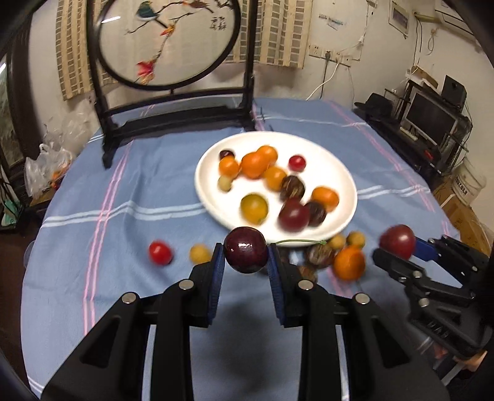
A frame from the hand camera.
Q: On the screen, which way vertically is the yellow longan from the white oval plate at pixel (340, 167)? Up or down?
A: Down
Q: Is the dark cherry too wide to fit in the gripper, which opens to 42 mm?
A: Nope
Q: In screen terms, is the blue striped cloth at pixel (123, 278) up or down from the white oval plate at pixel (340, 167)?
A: Down
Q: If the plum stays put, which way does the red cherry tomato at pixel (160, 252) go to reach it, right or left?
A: Right
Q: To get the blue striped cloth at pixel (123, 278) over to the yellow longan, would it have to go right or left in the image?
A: Right
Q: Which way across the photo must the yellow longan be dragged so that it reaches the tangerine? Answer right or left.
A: Right
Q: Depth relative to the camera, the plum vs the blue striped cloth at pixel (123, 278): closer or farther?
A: Closer
